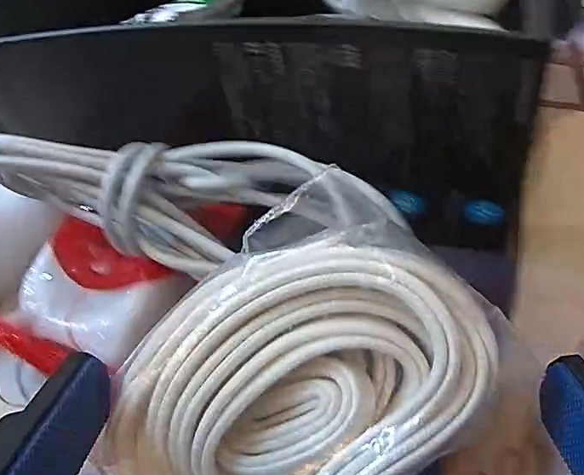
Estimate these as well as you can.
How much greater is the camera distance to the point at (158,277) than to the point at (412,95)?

~28 millimeters.

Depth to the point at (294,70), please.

~112 millimeters.

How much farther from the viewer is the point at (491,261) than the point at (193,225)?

~24 millimeters.

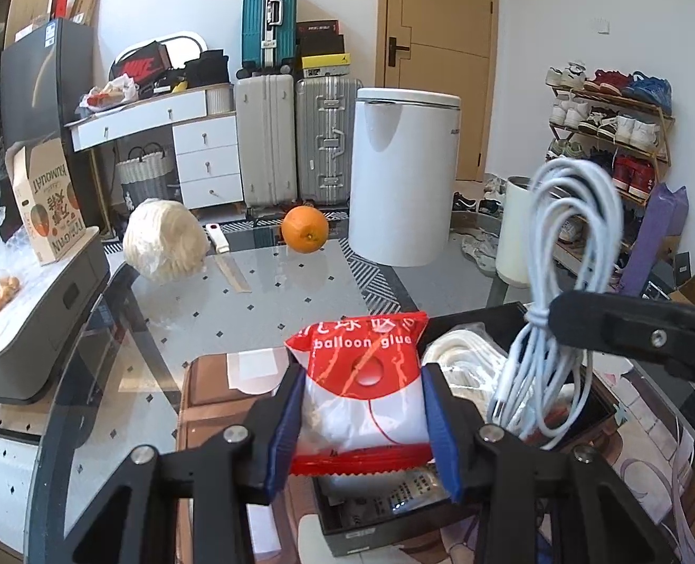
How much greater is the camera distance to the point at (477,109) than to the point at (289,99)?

~669 millimeters.

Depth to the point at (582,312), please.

~84 millimeters.

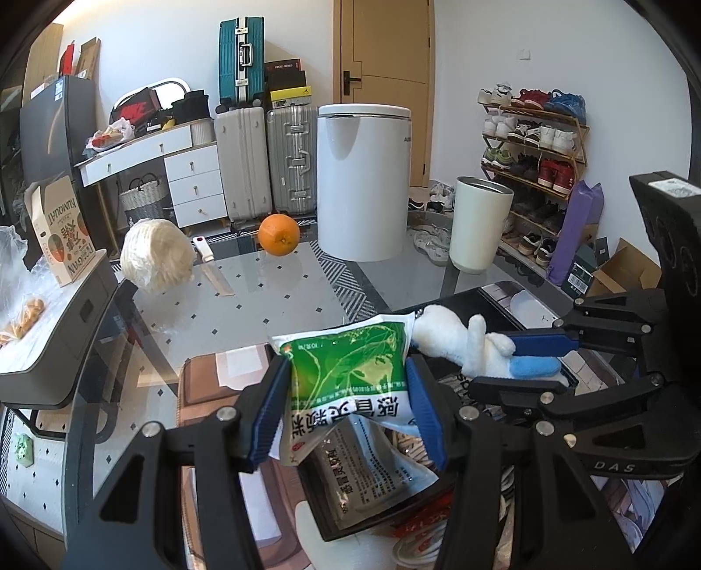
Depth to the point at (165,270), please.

~312 millimeters.

